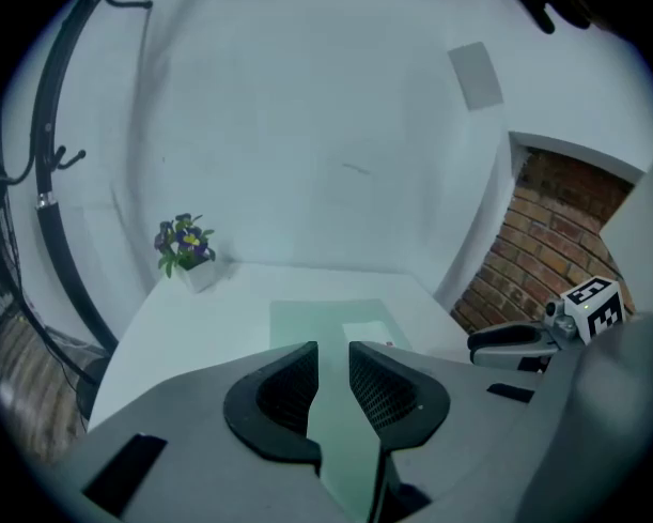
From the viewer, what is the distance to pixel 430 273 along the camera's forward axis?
0.545 meters

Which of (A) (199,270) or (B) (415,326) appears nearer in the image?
(A) (199,270)

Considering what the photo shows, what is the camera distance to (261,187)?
1.139ft

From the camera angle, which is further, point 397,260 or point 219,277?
point 397,260

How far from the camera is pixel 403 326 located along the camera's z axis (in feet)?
1.136

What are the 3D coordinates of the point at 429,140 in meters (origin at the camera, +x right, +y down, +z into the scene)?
(0.317, -0.380, 0.383)

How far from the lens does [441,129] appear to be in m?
0.372

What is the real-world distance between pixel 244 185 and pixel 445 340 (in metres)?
0.624

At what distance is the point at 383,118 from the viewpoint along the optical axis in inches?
12.96

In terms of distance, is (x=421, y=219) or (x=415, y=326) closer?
(x=415, y=326)

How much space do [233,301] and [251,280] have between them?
76mm

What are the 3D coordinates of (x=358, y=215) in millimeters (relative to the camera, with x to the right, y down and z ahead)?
(92, -133, 450)

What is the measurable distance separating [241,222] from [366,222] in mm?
345

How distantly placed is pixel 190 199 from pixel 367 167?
1.470 ft

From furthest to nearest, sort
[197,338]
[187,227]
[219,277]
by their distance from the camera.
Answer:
[219,277]
[187,227]
[197,338]

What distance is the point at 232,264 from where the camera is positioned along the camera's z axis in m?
0.395

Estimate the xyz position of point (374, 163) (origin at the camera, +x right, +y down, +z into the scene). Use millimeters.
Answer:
(128, -266, 387)

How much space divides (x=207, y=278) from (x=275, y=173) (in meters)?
0.275

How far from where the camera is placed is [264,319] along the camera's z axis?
28.1 centimetres

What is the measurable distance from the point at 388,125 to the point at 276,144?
0.975 ft

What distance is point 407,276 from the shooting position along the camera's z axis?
0.615 m

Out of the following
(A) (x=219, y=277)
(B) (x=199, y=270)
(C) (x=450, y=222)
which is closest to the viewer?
(B) (x=199, y=270)

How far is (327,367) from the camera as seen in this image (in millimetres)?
200
